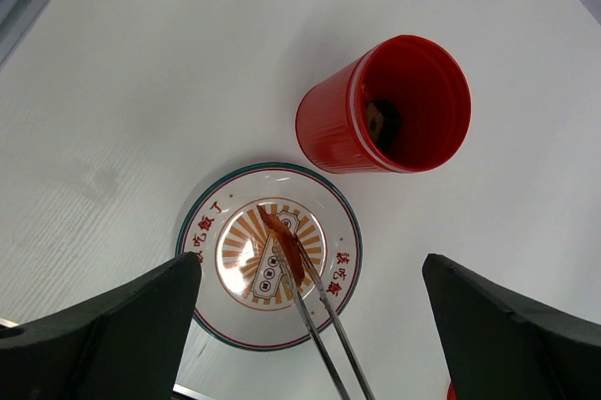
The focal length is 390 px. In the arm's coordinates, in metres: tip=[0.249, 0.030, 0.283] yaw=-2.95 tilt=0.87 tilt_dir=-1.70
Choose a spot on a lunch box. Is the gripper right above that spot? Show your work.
Lunch box: at (328, 120)
Spot straight below the gripper: (224, 216)
Error right in the image ≈ 0.078 m
Error up in the image ≈ 0.090 m
Image right, in the arm's axes = (cos(yaw), sin(yaw)) = (cos(-2.95), sin(-2.95)) = (-0.982, -0.190)
Image up, in the arm's axes = (-sin(yaw), cos(yaw)) = (0.190, -0.982)
Move = error right * image right + error up * image up = 0.078 * (-0.982, -0.190) + 0.090 * (0.190, -0.982) = (-0.059, -0.103) m
Goal = tip + move = (0.249, 0.030) + (-0.059, -0.103) = (0.190, -0.073) m
Distance to move = sqrt((-0.059)^2 + (-0.103)^2) = 0.119 m
Lined up (within 0.02 m)? 0.119 >= 0.02, so no
